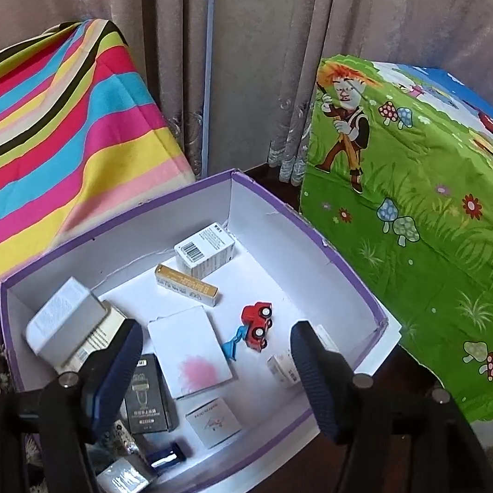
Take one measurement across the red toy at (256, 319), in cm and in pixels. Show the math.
Physical size ~ 5.3 cm
Edges: (256, 303), (256, 350)
Size in the image = 350 - 303 = 47 px
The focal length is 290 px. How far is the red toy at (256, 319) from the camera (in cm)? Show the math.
Distance from the camera = focal length * physical size / size in the image = 290 * 5.3 / 47 = 32.7 cm
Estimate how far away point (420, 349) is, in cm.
47.9
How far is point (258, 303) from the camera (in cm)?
32.0
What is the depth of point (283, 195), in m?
1.19
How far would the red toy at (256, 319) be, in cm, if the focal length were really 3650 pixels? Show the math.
Distance from the camera = focal length * physical size / size in the image = 3650 * 5.3 / 47 = 411.6 cm
